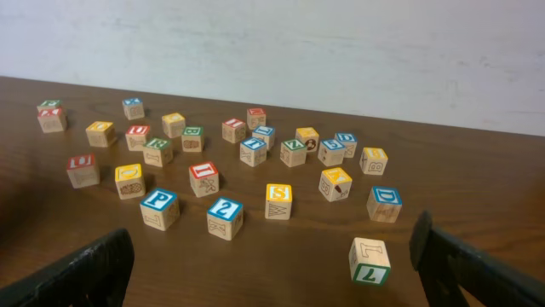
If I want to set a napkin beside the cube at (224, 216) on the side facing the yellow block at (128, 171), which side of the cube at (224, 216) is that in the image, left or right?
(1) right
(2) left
(2)

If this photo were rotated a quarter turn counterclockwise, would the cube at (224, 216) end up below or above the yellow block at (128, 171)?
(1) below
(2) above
(2)

